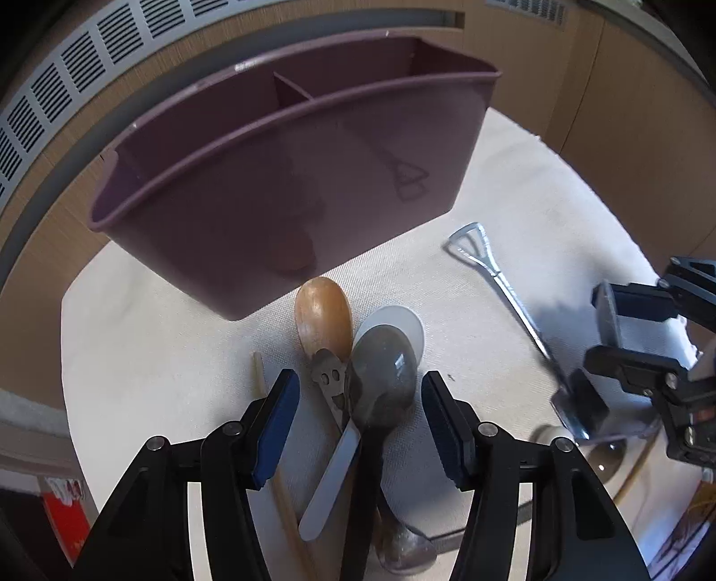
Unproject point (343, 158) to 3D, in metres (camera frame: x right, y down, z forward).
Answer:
(-0.006, -0.054, 0.093)

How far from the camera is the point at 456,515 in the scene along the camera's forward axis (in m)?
0.101

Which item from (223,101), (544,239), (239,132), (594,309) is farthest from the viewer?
(544,239)

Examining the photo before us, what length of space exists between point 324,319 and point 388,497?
0.097 m

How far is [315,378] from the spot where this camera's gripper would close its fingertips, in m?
0.022

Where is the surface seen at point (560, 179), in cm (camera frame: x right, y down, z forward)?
(17.7, -10.8, 17.5)

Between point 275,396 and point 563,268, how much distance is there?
18.7 centimetres

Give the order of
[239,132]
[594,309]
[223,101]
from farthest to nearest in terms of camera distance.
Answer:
1. [594,309]
2. [223,101]
3. [239,132]

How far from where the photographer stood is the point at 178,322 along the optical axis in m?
0.155

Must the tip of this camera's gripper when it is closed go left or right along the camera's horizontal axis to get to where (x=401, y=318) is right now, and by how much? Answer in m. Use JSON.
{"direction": "right", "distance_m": 0.022}

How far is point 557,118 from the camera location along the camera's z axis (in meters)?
0.447

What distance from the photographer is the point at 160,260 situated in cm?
8.5

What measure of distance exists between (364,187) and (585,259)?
166 millimetres

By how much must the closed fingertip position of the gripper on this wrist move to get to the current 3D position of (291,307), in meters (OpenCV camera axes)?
(-0.038, -0.032, 0.024)

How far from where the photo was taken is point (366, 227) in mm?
142

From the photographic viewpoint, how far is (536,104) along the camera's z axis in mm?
392

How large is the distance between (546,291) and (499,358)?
5.8 centimetres

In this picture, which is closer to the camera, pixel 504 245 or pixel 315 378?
pixel 315 378

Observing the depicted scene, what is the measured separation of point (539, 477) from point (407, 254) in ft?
0.446

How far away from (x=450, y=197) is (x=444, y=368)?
105 mm

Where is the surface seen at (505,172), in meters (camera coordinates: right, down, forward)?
(0.120, -0.106, 0.184)

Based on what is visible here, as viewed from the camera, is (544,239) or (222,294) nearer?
(222,294)

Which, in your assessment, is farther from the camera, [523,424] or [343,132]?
[523,424]

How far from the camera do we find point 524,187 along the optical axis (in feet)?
0.579

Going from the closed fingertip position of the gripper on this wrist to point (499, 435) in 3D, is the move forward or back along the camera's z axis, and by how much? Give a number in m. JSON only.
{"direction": "back", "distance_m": 0.061}

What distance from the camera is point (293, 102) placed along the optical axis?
0.332 ft

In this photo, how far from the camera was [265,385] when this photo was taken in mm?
136
